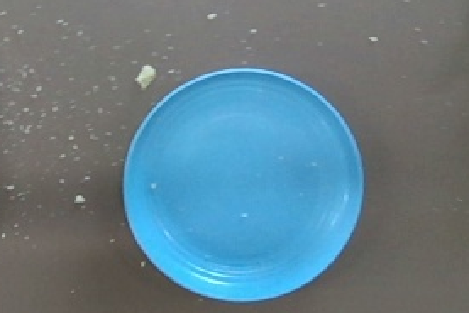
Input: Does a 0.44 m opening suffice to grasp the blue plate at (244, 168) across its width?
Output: Yes.
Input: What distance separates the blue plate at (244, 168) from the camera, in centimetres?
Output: Around 56.1 cm.
